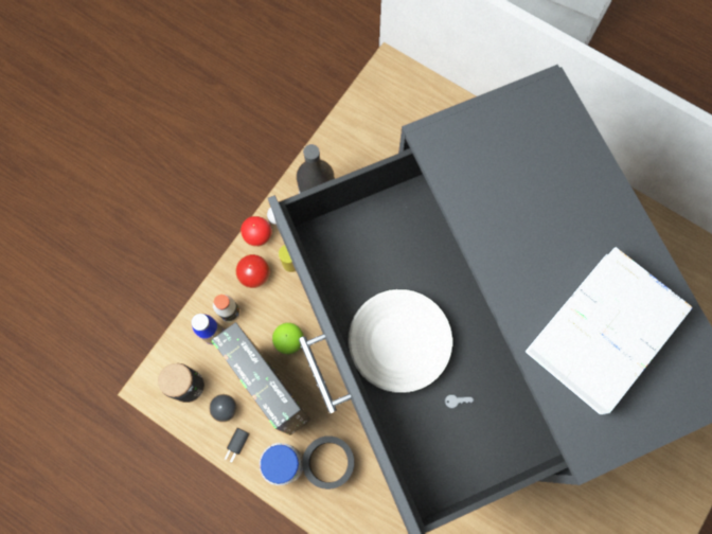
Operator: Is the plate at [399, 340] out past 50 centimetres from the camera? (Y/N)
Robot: Y
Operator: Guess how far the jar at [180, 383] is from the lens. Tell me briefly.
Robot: 138 centimetres.
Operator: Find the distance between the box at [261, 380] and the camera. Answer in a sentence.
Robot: That's 122 centimetres.
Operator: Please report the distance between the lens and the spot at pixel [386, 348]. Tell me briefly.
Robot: 106 centimetres or so.
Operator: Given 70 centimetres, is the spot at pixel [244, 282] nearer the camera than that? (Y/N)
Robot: N
